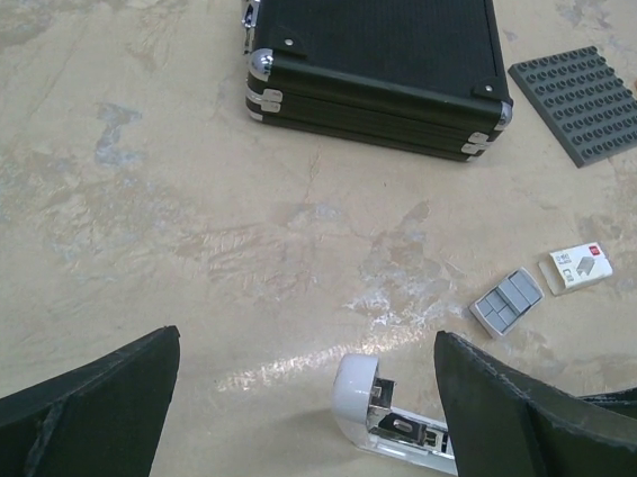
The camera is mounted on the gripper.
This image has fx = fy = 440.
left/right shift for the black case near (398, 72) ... Right: 6.1 centimeters
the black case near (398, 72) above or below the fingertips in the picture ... Above
